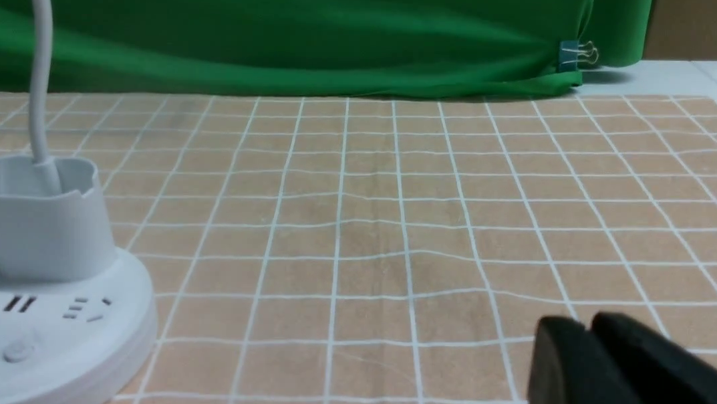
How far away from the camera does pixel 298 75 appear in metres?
0.61

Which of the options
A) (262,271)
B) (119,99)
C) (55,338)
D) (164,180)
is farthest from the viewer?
(119,99)

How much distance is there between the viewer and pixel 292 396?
296mm

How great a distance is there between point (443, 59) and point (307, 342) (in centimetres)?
36.6

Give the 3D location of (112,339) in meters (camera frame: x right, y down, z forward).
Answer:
(-0.117, 0.066, 0.289)

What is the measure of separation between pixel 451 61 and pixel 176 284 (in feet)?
1.20

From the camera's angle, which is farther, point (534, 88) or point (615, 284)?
point (534, 88)

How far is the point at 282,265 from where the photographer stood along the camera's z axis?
0.38 metres

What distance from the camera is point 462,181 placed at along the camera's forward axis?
1.548ft

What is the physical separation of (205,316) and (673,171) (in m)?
0.39

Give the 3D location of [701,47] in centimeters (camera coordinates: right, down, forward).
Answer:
(40.0, -18.0, 71.5)

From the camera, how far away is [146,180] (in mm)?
459

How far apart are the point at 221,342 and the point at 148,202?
0.511ft

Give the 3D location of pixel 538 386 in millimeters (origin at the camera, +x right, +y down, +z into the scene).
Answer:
(34, 35, 117)

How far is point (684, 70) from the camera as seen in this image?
2.293ft

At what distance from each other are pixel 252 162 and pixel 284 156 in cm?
2.7

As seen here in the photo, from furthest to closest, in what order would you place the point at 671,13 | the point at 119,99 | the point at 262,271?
the point at 671,13
the point at 119,99
the point at 262,271

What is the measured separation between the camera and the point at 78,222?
0.31m

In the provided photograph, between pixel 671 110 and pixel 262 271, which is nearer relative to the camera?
pixel 262 271

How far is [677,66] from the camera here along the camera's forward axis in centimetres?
70.5

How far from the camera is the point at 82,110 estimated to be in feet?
1.81

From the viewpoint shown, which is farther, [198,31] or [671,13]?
[671,13]

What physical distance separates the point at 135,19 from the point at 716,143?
1.805 ft
